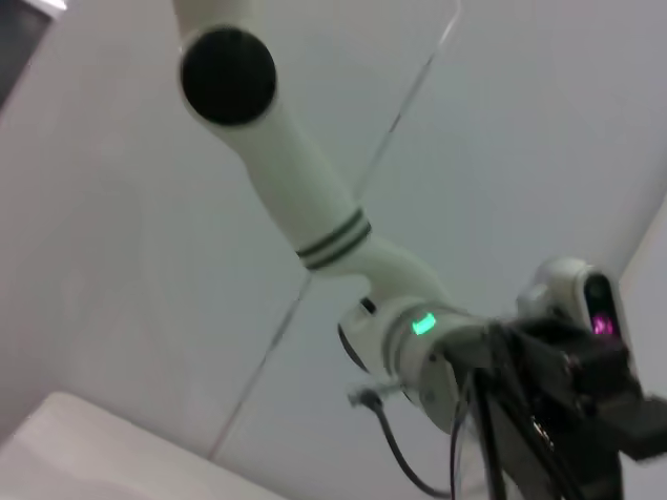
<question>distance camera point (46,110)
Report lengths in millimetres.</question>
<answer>701</answer>
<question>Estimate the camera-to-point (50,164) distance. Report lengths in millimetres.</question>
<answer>715</answer>
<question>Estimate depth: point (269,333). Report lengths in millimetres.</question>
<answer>785</answer>
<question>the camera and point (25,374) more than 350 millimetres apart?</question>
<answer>yes</answer>
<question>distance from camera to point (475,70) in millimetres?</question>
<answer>765</answer>
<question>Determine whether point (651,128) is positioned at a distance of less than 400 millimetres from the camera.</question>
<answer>no</answer>
